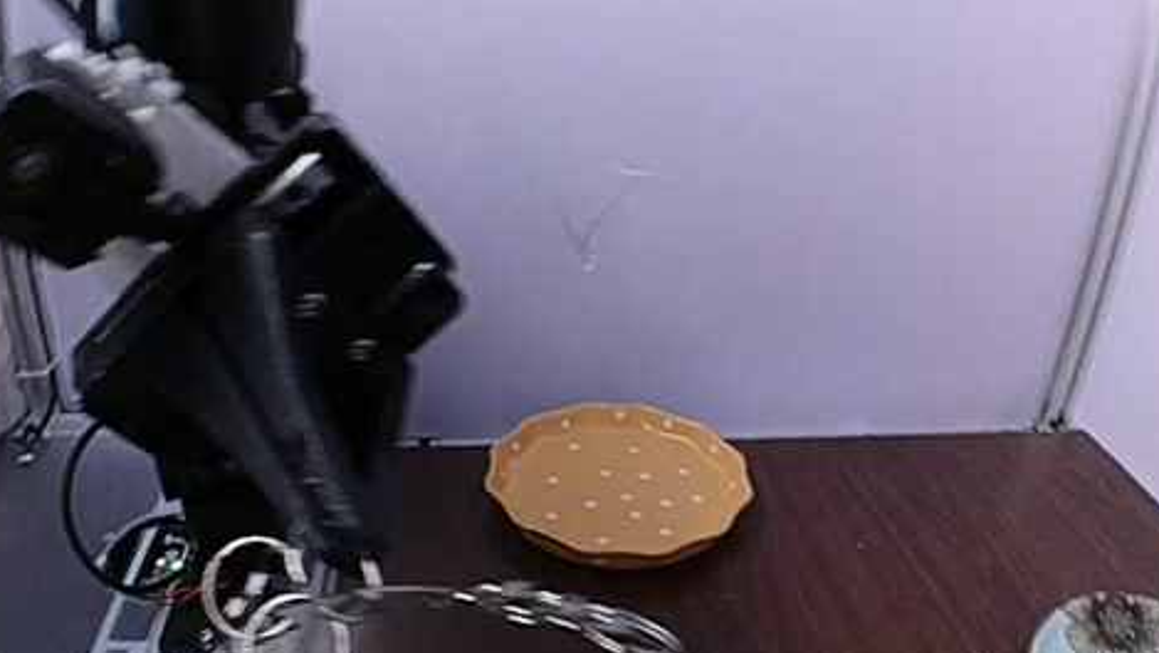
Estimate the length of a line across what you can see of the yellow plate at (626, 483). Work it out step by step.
True size ≈ 19.2 cm
Opposite edges: (488, 475), (749, 494)
Apparent size = √((749 − 488)² + (494 − 475)²) = 262 px
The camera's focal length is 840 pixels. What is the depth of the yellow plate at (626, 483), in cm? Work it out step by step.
Depth = focal length × true size / apparent size = 840 × 19.2 / 262 = 61.6 cm
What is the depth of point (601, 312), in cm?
71.7
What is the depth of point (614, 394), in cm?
75.9
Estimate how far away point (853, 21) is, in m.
0.63
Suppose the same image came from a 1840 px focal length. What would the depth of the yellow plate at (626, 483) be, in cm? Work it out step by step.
Depth = focal length × true size / apparent size = 1840 × 19.2 / 262 = 134.8 cm
